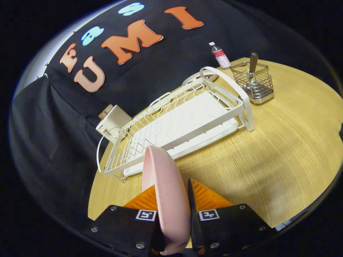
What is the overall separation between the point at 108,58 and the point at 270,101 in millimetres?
927

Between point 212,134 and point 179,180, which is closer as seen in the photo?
point 179,180

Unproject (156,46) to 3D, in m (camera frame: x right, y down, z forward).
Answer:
(-0.104, -0.595, 0.558)

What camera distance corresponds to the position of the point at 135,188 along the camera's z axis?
28.0 cm

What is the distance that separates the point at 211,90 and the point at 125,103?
2.233ft

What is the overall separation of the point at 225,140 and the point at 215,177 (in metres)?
0.096

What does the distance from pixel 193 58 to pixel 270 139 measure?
27.61 inches

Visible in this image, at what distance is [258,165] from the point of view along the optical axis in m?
0.147

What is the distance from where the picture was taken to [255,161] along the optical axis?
0.156m

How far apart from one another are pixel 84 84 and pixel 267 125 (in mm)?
1125

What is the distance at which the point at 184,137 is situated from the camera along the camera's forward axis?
7.99 inches

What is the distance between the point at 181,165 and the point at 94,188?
52.1 cm

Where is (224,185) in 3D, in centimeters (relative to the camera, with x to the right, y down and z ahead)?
(8.8, 10.9, 16.0)

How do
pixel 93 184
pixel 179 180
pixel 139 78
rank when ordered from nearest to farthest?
pixel 179 180 → pixel 93 184 → pixel 139 78

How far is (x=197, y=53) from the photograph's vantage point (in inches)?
23.08

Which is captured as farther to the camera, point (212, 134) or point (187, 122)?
point (187, 122)

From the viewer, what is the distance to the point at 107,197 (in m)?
0.316

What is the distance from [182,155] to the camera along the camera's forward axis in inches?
9.98

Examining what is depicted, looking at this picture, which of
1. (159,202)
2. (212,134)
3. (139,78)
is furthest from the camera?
(139,78)

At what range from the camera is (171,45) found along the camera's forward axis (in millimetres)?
553

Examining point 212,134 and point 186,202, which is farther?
point 212,134

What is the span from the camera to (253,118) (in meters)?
0.223

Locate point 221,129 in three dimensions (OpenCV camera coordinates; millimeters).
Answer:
(109, 1, 236)
